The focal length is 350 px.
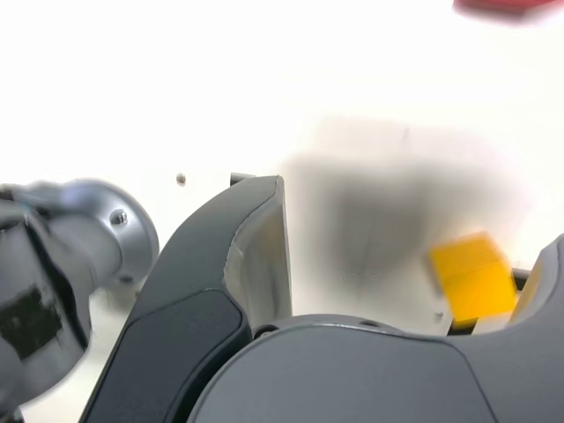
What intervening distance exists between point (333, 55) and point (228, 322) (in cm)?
19.6

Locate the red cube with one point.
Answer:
[506, 8]

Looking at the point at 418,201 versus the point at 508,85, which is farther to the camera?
the point at 418,201

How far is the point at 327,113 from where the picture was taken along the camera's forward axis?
0.758 ft

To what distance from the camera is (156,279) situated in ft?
0.262

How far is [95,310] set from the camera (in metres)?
0.351

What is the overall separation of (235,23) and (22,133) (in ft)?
0.663

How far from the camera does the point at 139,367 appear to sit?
2.46 inches

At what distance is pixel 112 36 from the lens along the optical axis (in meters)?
0.236

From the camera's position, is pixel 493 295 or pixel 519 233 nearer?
pixel 493 295

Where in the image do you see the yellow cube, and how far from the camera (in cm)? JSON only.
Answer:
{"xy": [473, 278], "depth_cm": 21.6}

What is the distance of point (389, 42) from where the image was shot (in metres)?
0.208

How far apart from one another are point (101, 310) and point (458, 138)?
1.168 ft

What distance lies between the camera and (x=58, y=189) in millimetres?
286

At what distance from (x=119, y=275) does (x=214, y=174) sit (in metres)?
0.124

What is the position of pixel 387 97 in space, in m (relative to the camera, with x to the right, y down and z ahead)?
(0.069, -0.074, 0.220)

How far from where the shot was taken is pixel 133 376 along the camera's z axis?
61mm

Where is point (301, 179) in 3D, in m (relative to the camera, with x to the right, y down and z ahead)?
(0.017, -0.024, 0.253)

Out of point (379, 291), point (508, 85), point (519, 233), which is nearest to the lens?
point (508, 85)
